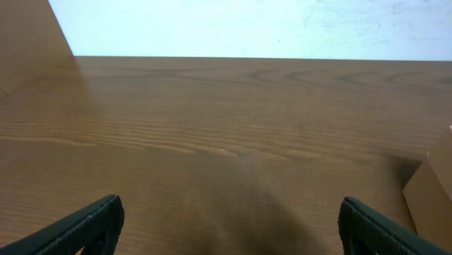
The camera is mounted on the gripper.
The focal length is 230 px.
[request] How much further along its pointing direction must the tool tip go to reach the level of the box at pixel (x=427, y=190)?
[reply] 0.105 metres forward.
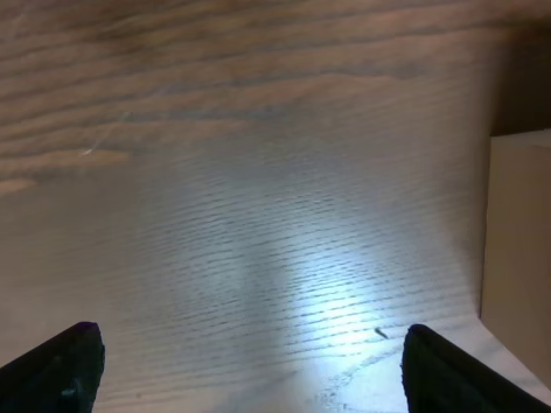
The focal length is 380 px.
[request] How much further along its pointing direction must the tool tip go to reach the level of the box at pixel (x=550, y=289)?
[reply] 0.077 metres forward.
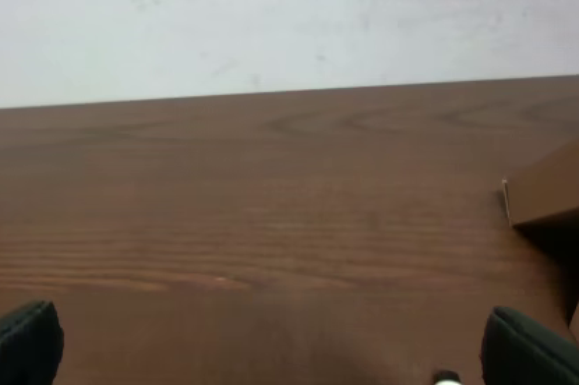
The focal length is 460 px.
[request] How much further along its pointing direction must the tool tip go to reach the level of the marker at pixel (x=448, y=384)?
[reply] 0.094 metres forward.
